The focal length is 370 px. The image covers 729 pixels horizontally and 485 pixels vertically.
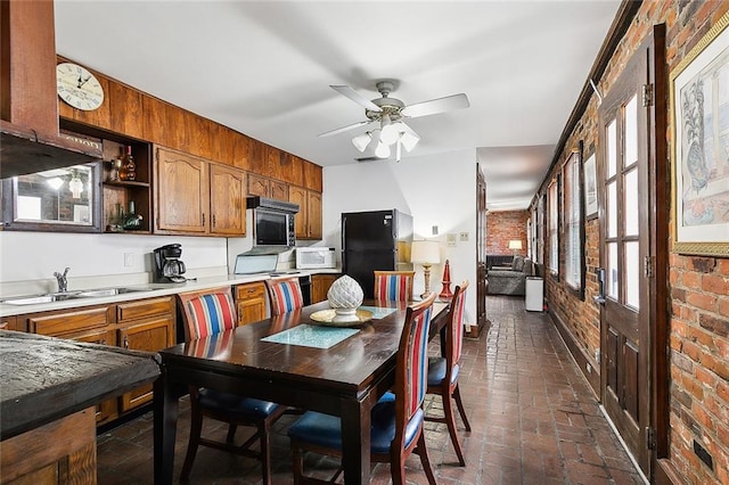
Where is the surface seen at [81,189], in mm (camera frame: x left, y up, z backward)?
(2192, 410, -2828)

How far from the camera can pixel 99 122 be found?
8.85 feet

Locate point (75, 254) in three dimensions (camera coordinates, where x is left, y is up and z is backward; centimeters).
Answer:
(226, -9, -286)

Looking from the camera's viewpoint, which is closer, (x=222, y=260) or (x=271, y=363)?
(x=271, y=363)

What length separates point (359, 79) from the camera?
276 centimetres

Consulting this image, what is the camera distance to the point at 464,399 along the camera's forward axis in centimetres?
289

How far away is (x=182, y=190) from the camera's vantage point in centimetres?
341

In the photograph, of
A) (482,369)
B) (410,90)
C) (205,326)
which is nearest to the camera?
(205,326)

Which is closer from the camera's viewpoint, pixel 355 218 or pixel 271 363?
pixel 271 363

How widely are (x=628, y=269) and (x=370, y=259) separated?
9.72ft

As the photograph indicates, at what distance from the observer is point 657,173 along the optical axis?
1.66 meters

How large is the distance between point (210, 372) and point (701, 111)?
2.16m

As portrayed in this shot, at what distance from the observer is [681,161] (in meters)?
1.48

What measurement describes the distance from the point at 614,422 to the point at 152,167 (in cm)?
395

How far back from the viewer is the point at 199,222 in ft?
11.8

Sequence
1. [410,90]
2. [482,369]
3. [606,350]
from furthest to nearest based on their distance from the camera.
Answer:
[482,369] > [410,90] > [606,350]

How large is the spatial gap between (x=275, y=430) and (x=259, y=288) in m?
1.81

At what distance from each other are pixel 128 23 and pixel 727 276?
9.97 ft

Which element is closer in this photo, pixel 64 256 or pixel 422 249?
pixel 64 256

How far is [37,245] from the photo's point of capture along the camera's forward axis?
2.61m

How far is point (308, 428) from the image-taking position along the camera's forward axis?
154 cm

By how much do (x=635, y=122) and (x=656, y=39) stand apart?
1.57 ft

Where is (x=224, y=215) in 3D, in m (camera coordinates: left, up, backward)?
(1.50, 0.29, -3.92)
